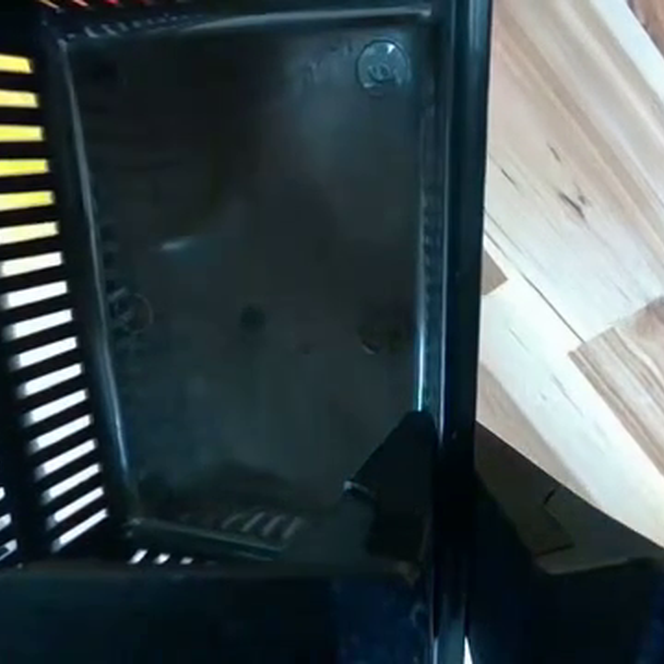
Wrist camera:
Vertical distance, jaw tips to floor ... 5.8 in.
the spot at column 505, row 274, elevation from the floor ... 0.0 in.
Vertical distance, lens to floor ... 9.3 in.
